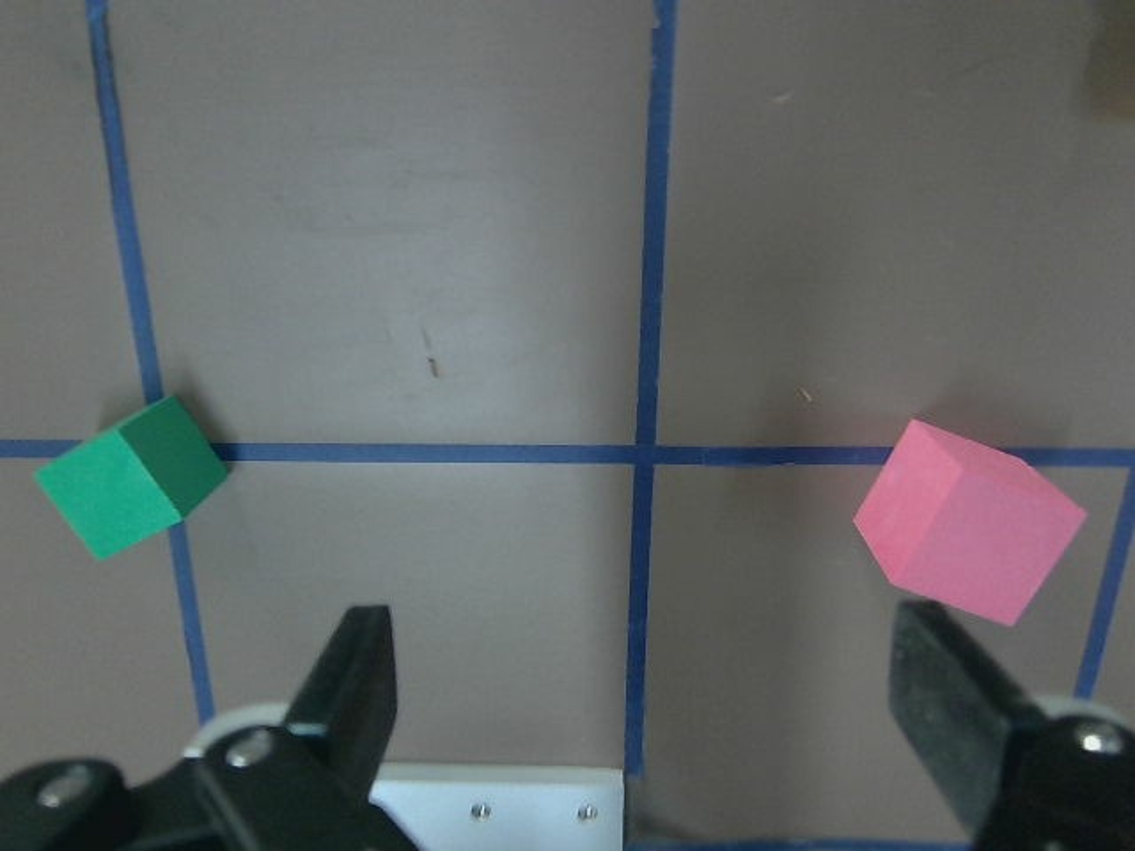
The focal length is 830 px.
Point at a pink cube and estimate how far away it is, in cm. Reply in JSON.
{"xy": [963, 523], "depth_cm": 34.7}
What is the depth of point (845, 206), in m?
0.364
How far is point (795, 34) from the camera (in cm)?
34.2
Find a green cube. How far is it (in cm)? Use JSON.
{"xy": [135, 479], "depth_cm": 35.9}
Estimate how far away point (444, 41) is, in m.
0.347
